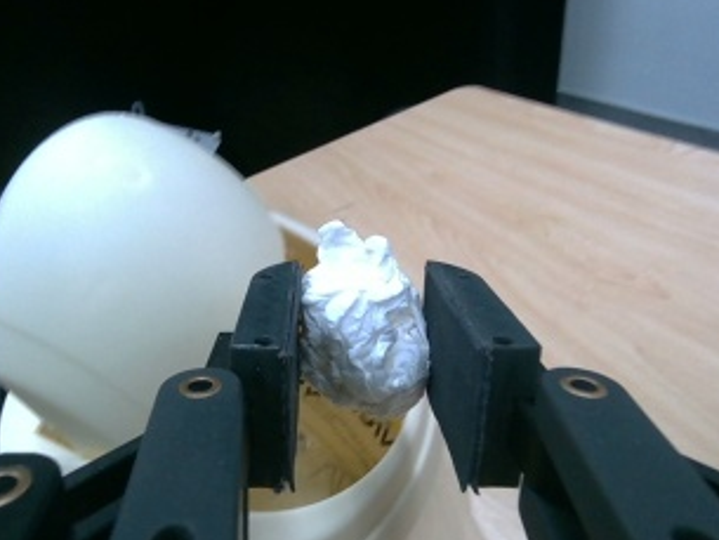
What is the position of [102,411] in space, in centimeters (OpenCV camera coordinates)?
(-5.6, 3.1, 10.7)

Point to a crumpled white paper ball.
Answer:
[364, 317]

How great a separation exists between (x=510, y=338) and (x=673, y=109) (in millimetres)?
1669

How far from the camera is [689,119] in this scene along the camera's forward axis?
4.718 feet

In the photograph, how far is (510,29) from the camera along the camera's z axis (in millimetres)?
1431

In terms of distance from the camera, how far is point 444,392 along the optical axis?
8.9 centimetres

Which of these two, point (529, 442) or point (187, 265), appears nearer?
point (529, 442)

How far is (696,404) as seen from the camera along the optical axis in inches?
11.37

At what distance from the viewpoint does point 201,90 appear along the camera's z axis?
3.393ft

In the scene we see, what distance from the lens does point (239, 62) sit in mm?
1056

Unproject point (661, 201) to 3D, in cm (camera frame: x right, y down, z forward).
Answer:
(24.3, -5.5, 43.2)

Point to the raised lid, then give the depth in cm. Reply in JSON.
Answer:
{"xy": [121, 272], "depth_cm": 10.6}

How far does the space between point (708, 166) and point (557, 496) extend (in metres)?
0.49

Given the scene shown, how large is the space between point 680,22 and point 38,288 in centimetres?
163.9

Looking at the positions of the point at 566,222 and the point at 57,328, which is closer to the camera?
the point at 57,328

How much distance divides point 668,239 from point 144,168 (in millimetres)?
394

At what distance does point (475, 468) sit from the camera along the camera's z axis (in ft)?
0.26

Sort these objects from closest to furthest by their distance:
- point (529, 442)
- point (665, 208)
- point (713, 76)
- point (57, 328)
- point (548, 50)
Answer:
1. point (529, 442)
2. point (57, 328)
3. point (665, 208)
4. point (713, 76)
5. point (548, 50)

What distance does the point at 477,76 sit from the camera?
1446mm
